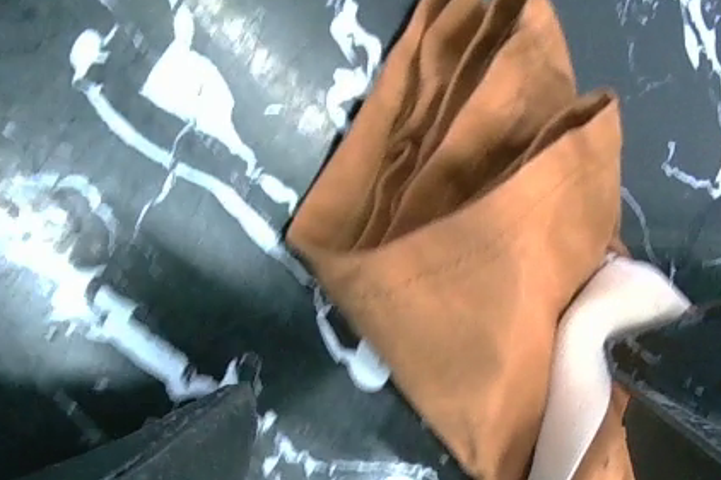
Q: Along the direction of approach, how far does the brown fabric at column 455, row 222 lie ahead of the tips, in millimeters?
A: about 30 mm
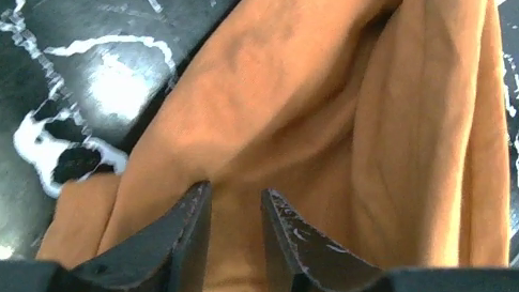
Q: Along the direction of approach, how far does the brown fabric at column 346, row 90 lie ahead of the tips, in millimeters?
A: about 38 mm
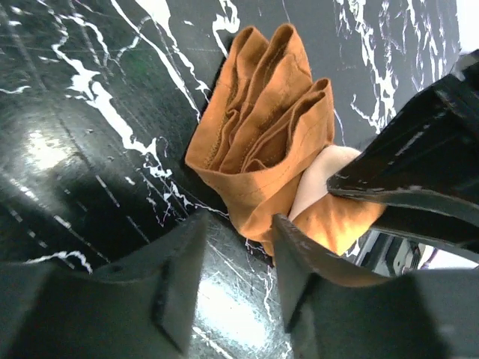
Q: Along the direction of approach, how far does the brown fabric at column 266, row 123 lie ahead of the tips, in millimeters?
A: about 45 mm
